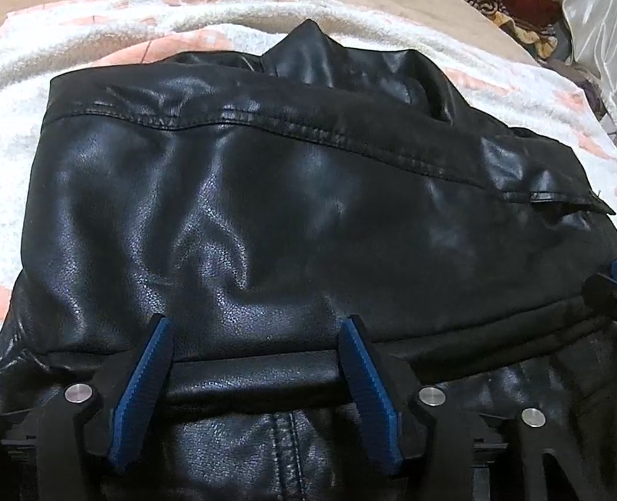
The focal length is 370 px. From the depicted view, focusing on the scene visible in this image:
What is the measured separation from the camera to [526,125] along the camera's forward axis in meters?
0.38

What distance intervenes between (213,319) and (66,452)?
0.07 meters

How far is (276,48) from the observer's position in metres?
0.25

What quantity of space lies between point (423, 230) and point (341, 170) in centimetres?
4.7

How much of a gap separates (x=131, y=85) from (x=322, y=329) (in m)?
0.14

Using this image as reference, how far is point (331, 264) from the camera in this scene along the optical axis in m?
0.14

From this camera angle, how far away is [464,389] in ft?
0.50

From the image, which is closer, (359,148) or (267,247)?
(267,247)

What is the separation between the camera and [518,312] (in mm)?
158

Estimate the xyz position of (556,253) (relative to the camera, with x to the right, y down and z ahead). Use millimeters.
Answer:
(163, 3, 199)

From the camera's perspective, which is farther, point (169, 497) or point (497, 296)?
point (497, 296)

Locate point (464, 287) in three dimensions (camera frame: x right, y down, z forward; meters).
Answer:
(0.071, 0.017, 0.156)

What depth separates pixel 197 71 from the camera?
0.550ft

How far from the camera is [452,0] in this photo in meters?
0.88

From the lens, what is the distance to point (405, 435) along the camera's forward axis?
6.8 cm

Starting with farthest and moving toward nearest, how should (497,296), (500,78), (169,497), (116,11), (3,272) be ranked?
(500,78) > (116,11) > (497,296) > (3,272) > (169,497)

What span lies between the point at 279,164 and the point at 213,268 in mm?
55

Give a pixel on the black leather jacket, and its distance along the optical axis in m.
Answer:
[255, 226], 0.134 m
